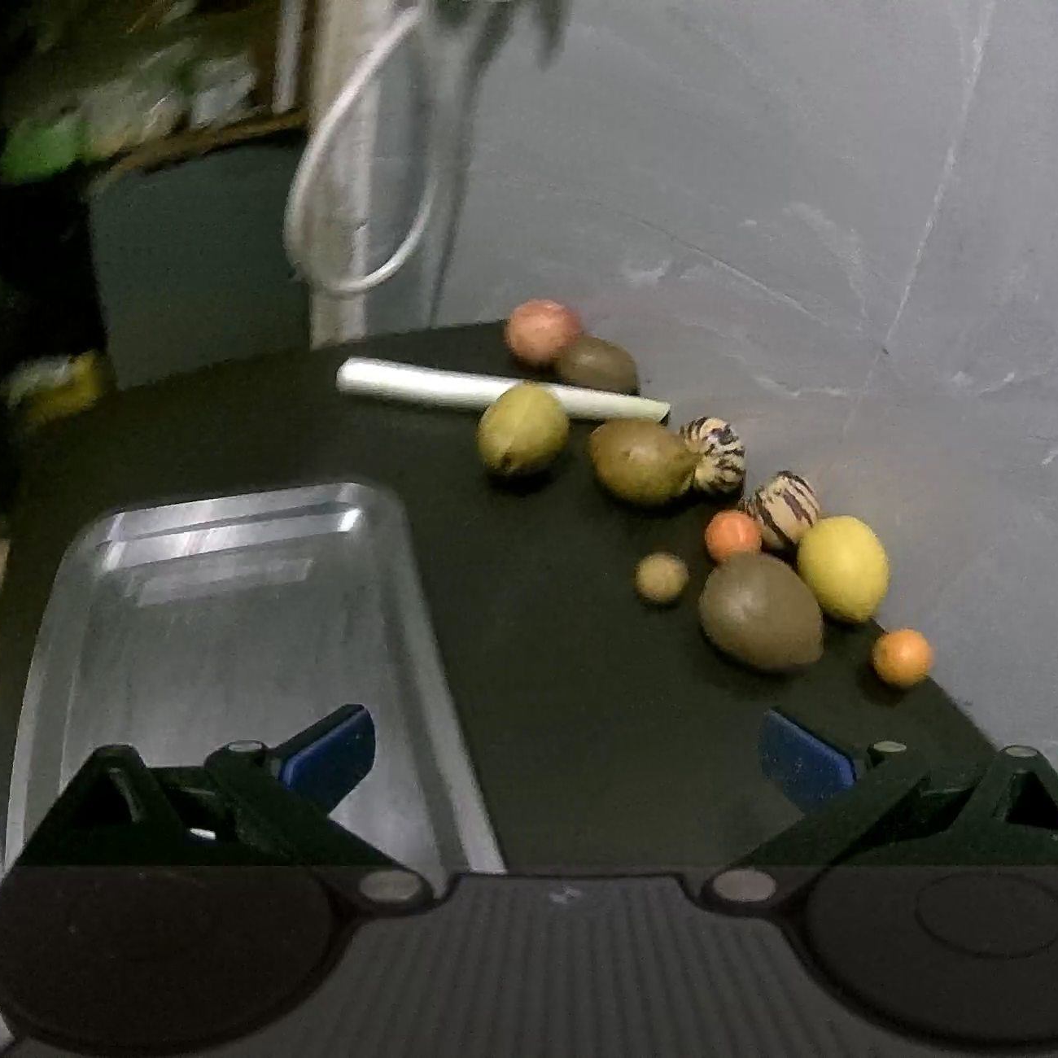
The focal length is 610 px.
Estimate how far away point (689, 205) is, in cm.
37.0
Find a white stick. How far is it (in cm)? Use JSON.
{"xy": [369, 376], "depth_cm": 41.6}
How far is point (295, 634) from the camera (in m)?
0.269
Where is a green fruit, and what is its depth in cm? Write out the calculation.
Location: (522, 431)
Opposite edges: (492, 404), (550, 462)
Size in the image = √((550 - 492)² + (462 - 404)²) = 82 px
Actual size ≈ 5.1 cm
Depth = focal length · actual size / size in the image = 610 · 5.1 / 82 = 37.9 cm
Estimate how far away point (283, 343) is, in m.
1.037
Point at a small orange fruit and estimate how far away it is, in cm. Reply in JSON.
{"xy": [902, 655], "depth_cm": 29.1}
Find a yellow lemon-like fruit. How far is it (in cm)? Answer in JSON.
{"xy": [844, 567], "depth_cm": 31.1}
